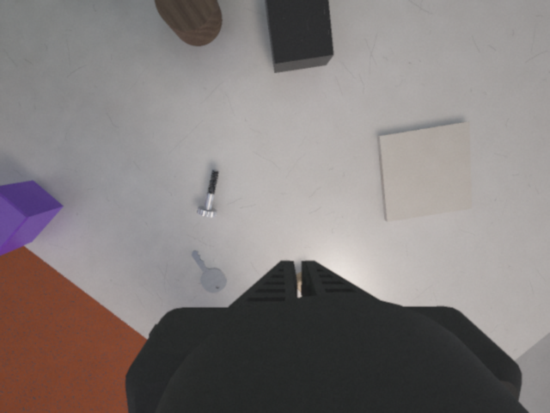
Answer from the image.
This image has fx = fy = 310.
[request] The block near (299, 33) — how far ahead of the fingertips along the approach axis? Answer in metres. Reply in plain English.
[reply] The approach-axis offset between the TCP and the block near (299, 33) is 0.143 m.
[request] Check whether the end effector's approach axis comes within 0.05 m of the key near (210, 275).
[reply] No
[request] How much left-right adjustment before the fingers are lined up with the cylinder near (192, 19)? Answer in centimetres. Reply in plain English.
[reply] For the fingers to line up with the cylinder near (192, 19), the hand should shift 7.5 cm to the left.
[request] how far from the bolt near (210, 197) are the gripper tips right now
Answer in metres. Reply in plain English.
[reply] The separation between the fingertips and the bolt near (210, 197) measures 0.180 m.
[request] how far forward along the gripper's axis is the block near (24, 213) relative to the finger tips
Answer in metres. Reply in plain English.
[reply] Measured along the approach axis, the fingertips are short of the block near (24, 213) by 0.129 m.
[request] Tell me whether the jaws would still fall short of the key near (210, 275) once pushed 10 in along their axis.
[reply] No
